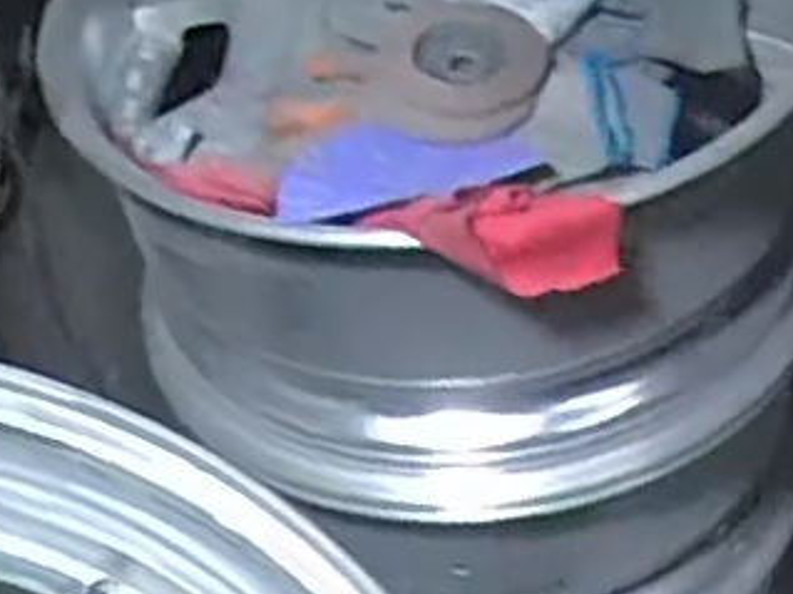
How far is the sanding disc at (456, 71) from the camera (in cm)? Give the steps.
Edge pixels: (367, 72), (549, 71)
Actual size ≈ 10.5 cm
Apparent size = sqrt((549 - 367)^2 + (72 - 71)^2) = 182 px
Focal length ≈ 1400 px
Depth = focal length * actual size / apparent size = 1400 * 10.5 / 182 = 80.8 cm
